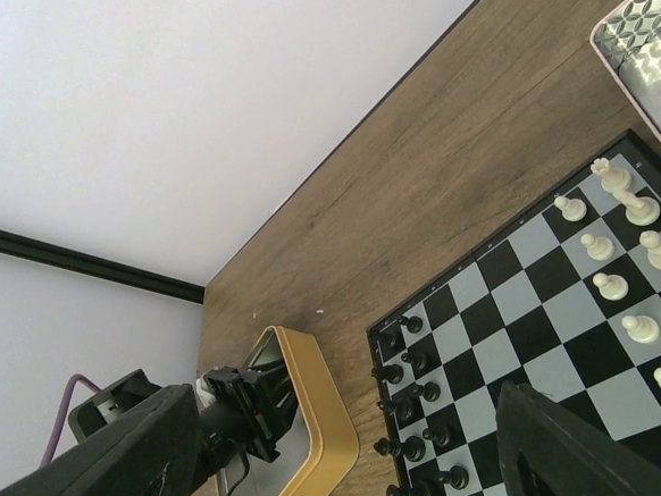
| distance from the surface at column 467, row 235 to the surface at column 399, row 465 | 21 cm |
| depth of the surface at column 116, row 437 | 7 cm |
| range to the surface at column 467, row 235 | 40 cm |
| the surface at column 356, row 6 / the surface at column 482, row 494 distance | 52 cm |
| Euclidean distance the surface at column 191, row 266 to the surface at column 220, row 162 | 29 cm |
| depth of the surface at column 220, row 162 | 70 cm |
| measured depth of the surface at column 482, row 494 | 30 cm |
